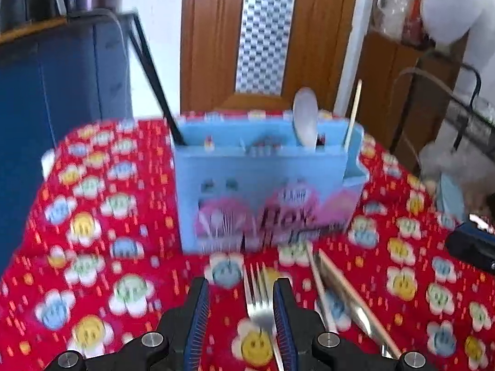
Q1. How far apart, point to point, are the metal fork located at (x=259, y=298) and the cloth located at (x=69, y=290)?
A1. Approx. 0.170 meters

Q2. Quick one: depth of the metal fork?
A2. Approx. 0.235 meters

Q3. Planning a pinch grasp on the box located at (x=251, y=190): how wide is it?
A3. Approx. 0.124 meters

